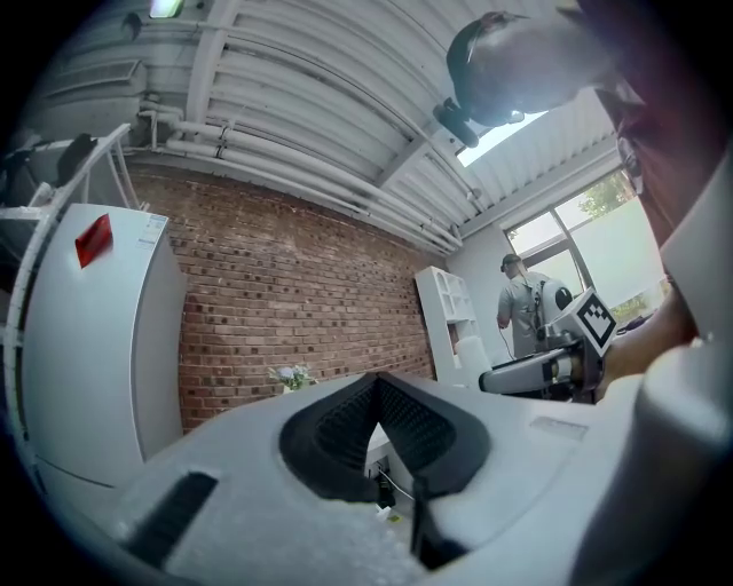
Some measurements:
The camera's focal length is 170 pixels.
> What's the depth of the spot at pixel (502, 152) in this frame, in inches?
Depth: 56.8 in.
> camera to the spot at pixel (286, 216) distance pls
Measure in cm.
Maybe 135.2 cm.
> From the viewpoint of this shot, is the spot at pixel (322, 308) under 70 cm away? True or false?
false
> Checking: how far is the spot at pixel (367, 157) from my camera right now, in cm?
It's about 154.8 cm away.
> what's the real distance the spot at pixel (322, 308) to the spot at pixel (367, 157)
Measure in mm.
Estimated: 1597 mm.
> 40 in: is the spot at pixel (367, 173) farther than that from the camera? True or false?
true
